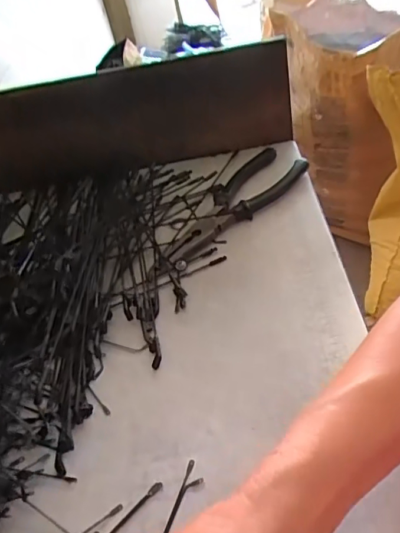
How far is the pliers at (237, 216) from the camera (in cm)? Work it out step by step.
Edge pixels: (167, 261), (308, 161)
Real size parallel to the image plane ~ 17.0 cm
Apparent size = sqrt((308 - 167)**2 + (261 - 161)**2) = 173 px
Focal length ~ 470 px
Depth = focal length * real size / apparent size = 470 * 17.0 / 173 = 46.2 cm
